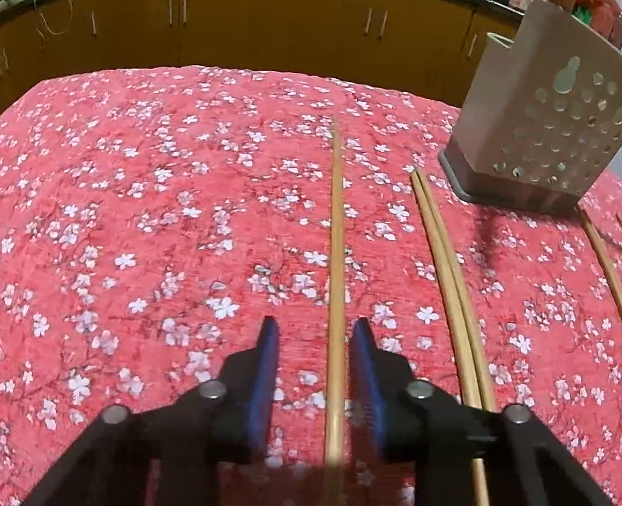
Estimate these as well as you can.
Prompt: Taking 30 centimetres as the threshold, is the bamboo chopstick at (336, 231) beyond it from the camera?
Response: no

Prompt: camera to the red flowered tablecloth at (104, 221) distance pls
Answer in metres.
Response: It's about 0.149 metres away.

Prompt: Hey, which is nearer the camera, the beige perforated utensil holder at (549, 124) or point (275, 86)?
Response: The beige perforated utensil holder at (549, 124), I think.

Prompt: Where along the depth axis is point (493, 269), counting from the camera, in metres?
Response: Roughly 0.163 metres from the viewpoint.

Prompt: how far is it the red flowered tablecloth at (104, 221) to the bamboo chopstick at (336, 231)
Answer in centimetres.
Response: Roughly 12.3 centimetres.

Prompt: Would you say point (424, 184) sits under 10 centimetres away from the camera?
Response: no

